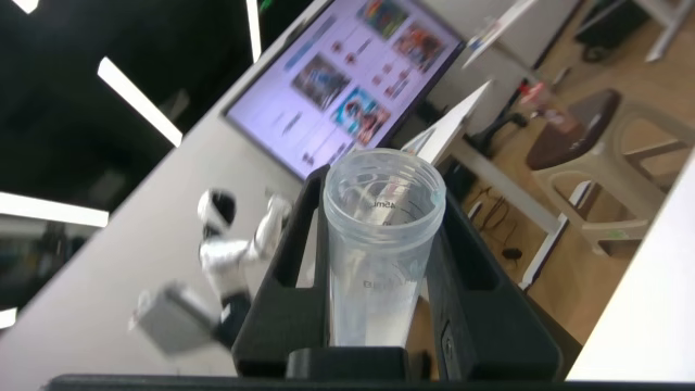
> Judge whether the spot at pixel [396, 100] lies more than 580 centimeters away from the camera. Answer yes or no.
no
> Distance from camera to the spot at pixel [581, 76]: does it exceed 400 centimeters? Answer yes or no.
no
> What distance separates the spot at pixel [598, 342] from the camera? (in cm) Leave out the unit.
30
> Can you tell me which is farther away, the spot at pixel [111, 241] or the spot at pixel [602, 140]?
spot at pixel [111, 241]
> Give the depth of the spot at pixel [153, 23] relative to the camera. (in cm) Leave out the unit.
391
> Depth of the spot at pixel [75, 318] from the viewer? (in cm) Leave out the unit.
264
> dist the spot at pixel [581, 76] to the spot at pixel [396, 100]? (in cm) Leave out the unit.
134
